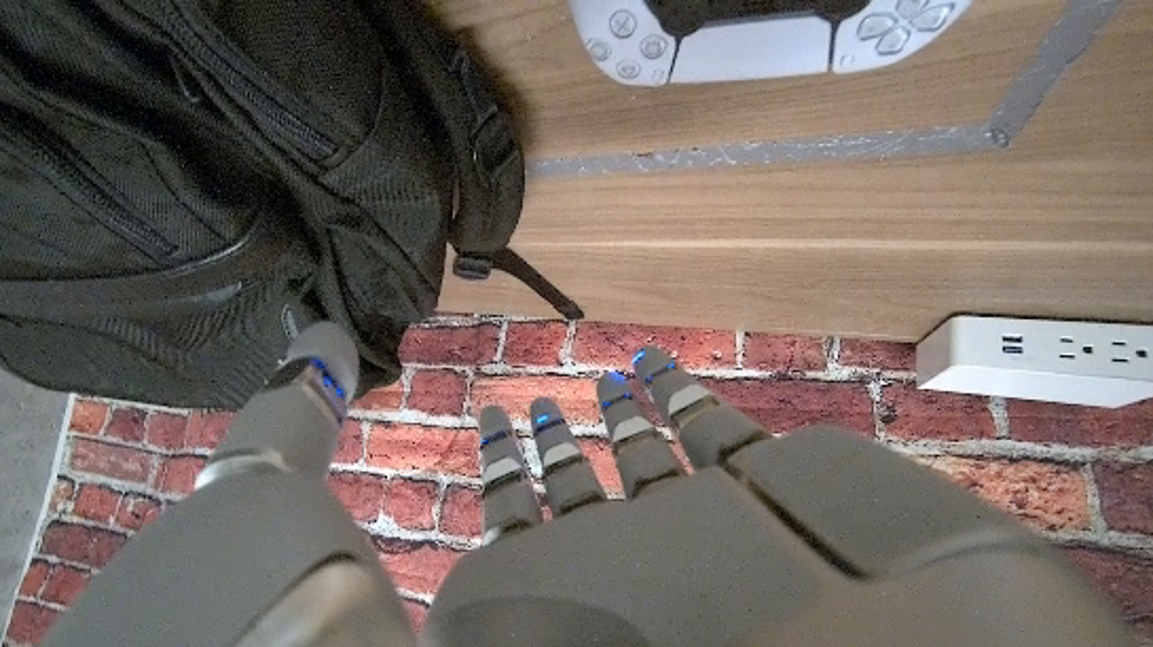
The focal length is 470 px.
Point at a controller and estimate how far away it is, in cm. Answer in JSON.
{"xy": [764, 34], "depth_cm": 18.5}
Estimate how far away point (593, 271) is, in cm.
48.1
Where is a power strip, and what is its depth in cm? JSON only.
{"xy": [1050, 354], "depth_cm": 39.1}
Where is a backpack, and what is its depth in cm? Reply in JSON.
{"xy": [130, 191], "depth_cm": 19.2}
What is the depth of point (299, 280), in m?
0.258
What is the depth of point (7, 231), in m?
0.206
